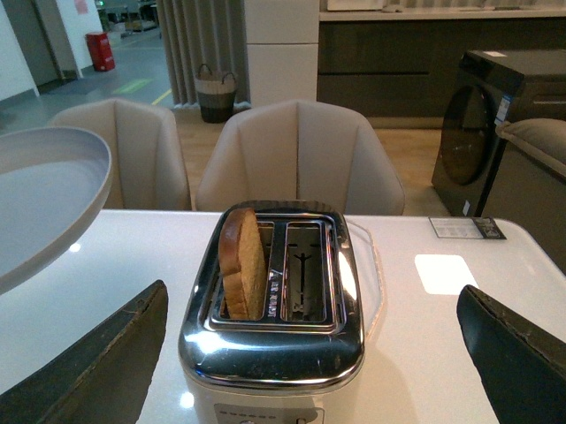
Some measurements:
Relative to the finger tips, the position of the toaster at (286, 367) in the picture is lower.
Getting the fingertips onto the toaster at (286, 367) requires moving 0.6 cm left, 15.3 cm down and 9.0 cm forward.
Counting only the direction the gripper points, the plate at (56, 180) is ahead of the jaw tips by 22.3 cm.
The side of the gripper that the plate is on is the left.
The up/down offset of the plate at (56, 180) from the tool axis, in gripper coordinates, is 6.5 cm down.
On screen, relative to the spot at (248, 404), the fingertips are higher.
